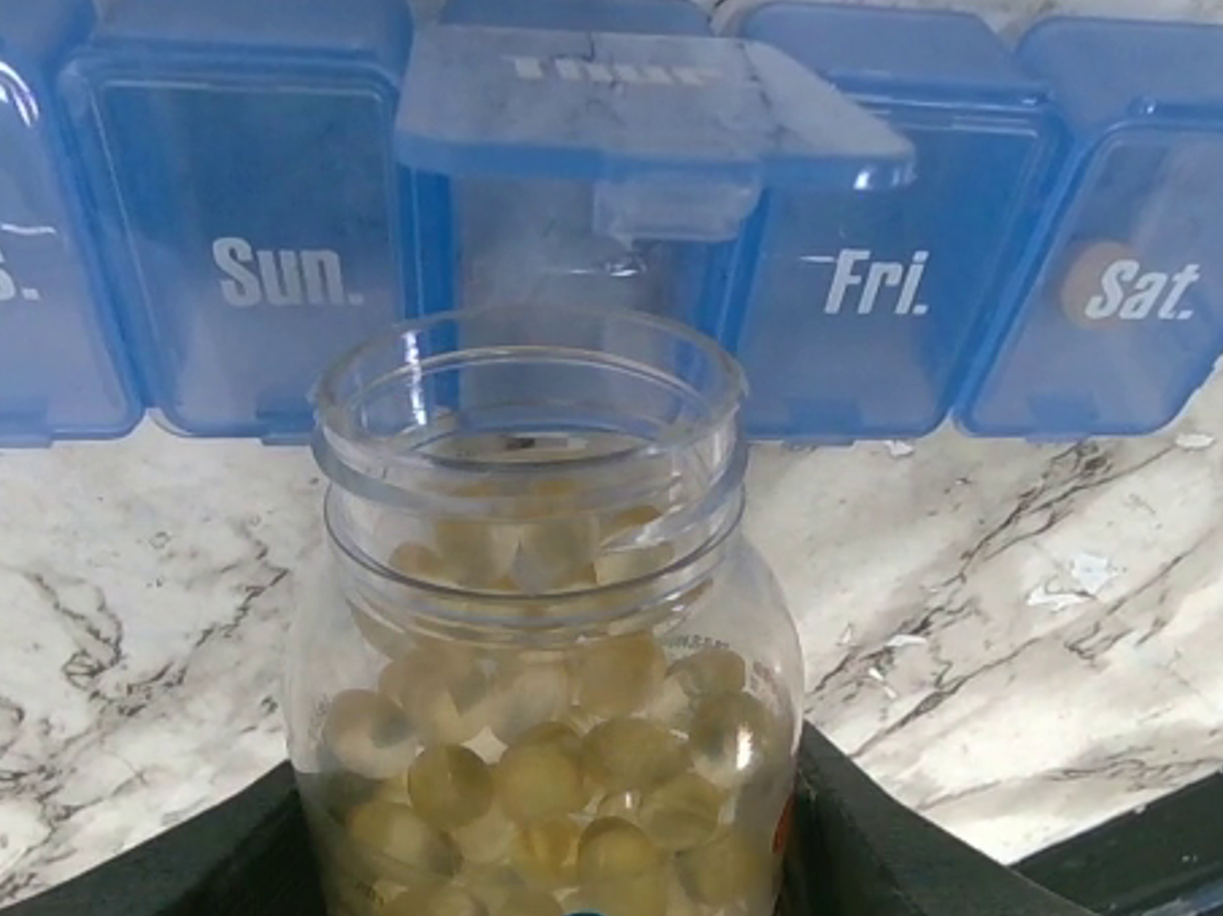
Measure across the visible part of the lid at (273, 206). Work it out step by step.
Real size ≈ 2.5 cm
Edge pixels: (101, 202), (400, 209)
Size in pixels = √((400 − 101)² + (209 − 202)²) = 299 px
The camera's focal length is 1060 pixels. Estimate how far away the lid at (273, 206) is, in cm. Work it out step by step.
Distance = focal length × real size / size in pixels = 1060 × 2.5 / 299 = 8.9 cm
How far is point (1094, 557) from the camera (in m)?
0.173
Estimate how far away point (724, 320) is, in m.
0.104
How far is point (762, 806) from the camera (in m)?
0.104
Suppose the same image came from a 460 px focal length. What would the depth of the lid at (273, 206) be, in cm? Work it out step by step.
Distance = focal length × real size / size in pixels = 460 × 2.5 / 299 = 3.8 cm
